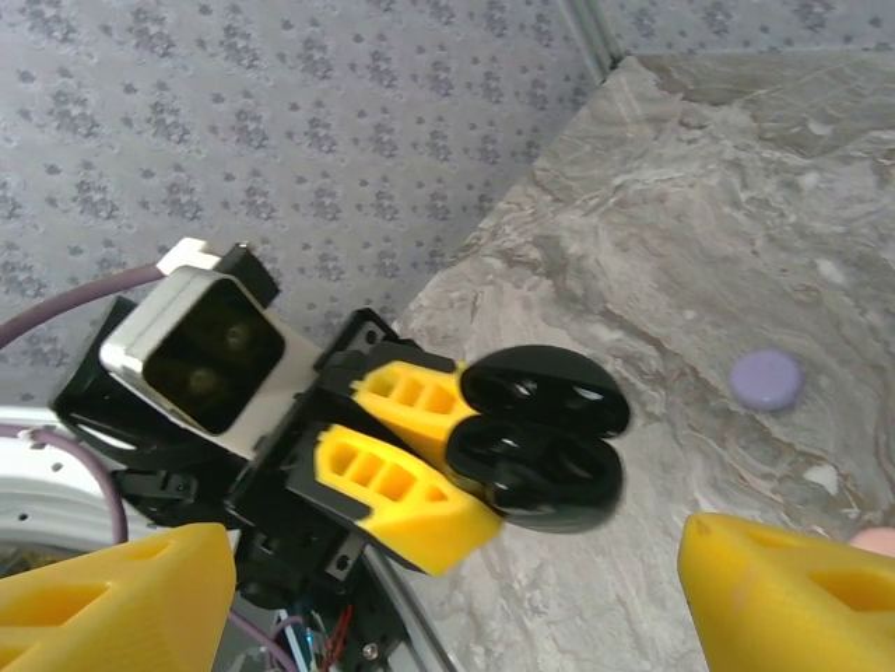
Tell me: which way should the gripper move sideways to line up with the open case at x=540, y=455, left or right?
right

Which way along the image's horizontal axis does the open case at x=540, y=455 need to go to meet the lilac disc? Reply with left or right.
right

Would carrying the open case at x=540, y=455 to the lilac disc move it farther from the camera or closer to the camera?
farther

